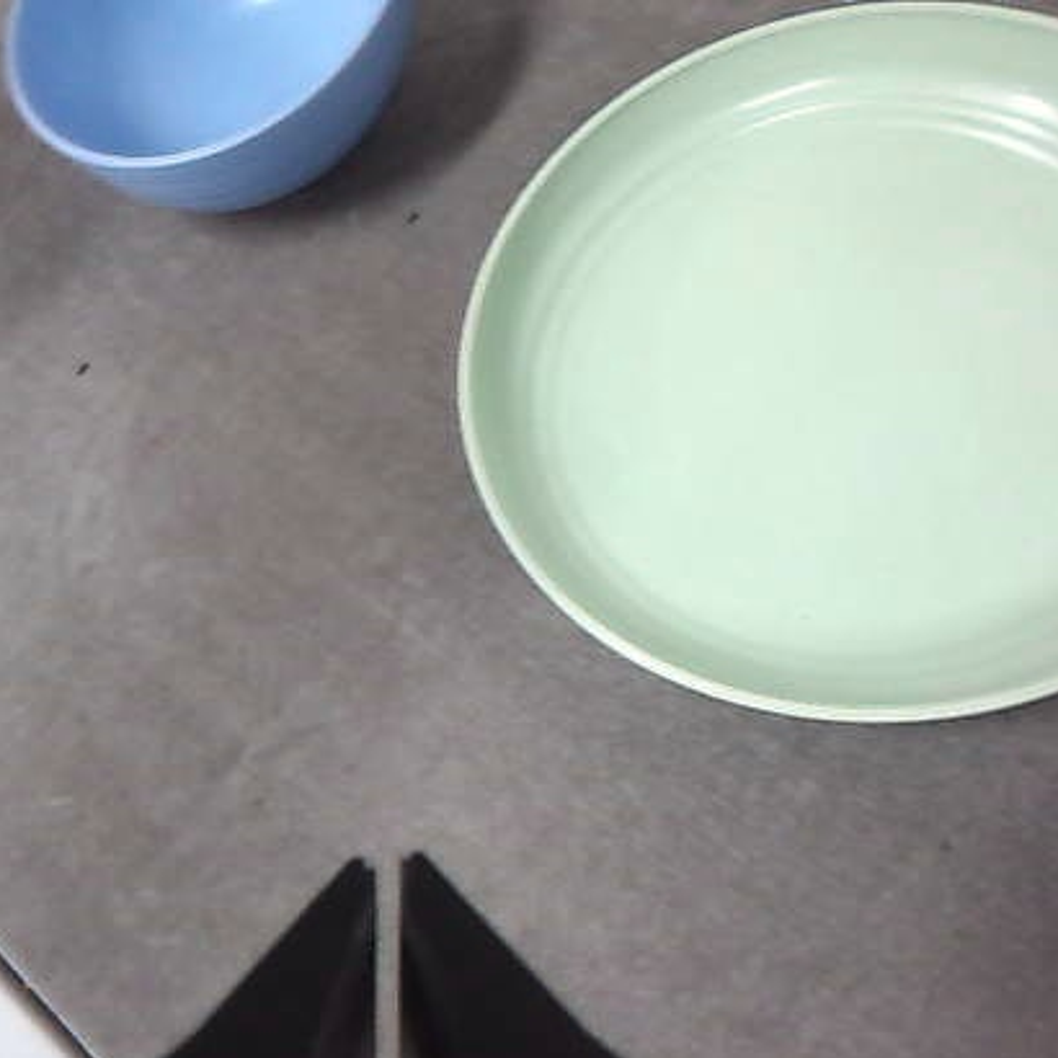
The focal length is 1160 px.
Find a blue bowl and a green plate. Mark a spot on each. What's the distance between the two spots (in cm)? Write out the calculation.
Blue bowl: pixel (210, 91), depth: about 41.4 cm
Green plate: pixel (839, 352), depth: about 31.5 cm
Gap in the image plane: about 21.7 cm
Depth gap = 41.4 - 31.5 = 9.9 cm
Straight-line distance = sqrt(gap in the image plane^2 + depth gap^2) = sqrt(21.7^2 + 9.9^2) = 23.9 cm
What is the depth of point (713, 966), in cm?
27.6
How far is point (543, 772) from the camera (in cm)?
30.3
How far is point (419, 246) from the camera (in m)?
0.37
